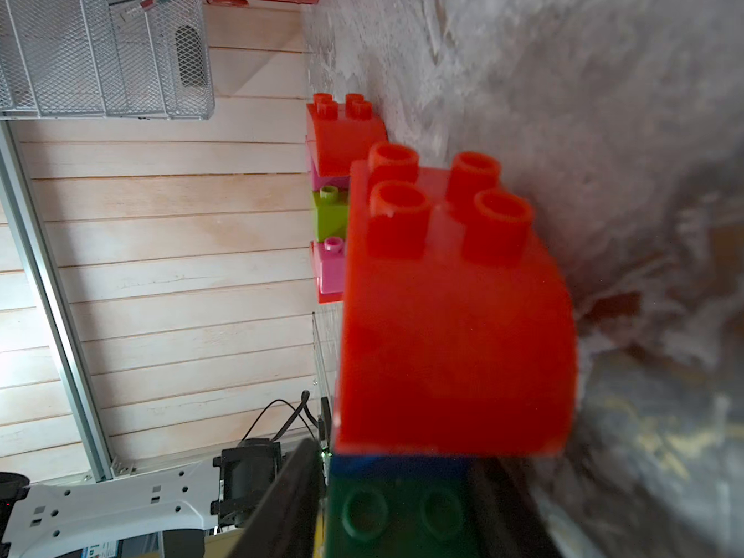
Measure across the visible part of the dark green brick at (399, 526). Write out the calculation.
Actual size ≈ 2.8 cm
Opposite edges: (326, 525), (474, 529)
Apparent size = √((474 - 326)² + (529 - 525)²) = 148 px
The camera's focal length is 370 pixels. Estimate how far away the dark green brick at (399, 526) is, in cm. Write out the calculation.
Distance = focal length · actual size / apparent size = 370 · 2.8 / 148 = 7.0 cm
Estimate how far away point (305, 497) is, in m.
0.08
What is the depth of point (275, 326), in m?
0.74
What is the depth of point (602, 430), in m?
0.06
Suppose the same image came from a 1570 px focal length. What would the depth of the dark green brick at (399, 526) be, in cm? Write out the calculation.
Distance = focal length · actual size / apparent size = 1570 · 2.8 / 148 = 29.7 cm
